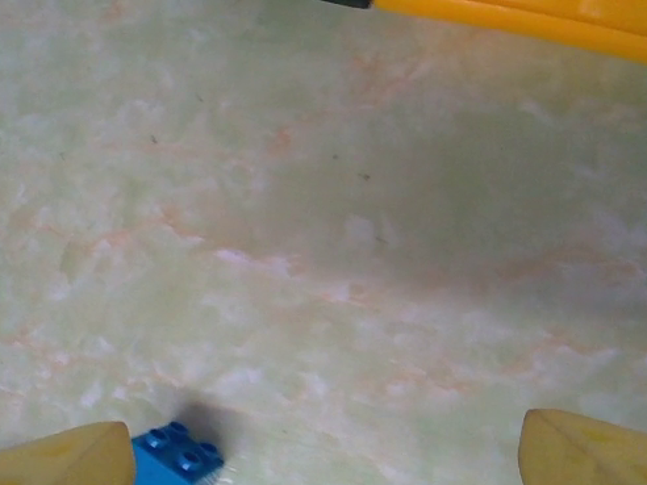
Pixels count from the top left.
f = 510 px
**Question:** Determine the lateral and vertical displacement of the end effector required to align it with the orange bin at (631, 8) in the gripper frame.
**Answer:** Right by 10.5 cm; up by 7.1 cm

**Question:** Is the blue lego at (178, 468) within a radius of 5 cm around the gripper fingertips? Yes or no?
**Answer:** No

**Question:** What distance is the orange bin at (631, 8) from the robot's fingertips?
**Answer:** 17.4 cm

